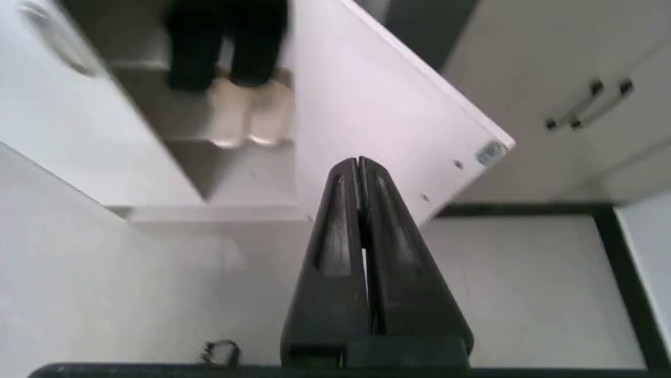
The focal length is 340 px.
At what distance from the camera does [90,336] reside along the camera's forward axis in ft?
3.114

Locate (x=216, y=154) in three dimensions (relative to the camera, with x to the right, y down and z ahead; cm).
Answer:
(-33.6, -9.4, 98.4)

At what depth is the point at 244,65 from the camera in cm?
55.1

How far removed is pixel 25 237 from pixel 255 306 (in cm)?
70.5

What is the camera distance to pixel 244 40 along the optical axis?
0.545m

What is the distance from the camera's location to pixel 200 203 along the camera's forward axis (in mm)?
937

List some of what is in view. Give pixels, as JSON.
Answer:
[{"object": "door", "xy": [388, 116]}]

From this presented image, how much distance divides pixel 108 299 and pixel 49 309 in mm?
154

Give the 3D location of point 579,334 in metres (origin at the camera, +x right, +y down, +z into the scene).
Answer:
(0.831, 0.496, 1.148)

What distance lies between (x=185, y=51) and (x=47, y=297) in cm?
88.4

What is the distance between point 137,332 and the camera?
3.164ft

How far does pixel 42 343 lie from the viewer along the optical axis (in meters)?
0.932

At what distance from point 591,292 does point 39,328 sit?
1740mm

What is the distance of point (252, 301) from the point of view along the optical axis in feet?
3.335

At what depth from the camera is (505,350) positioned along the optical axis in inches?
43.89
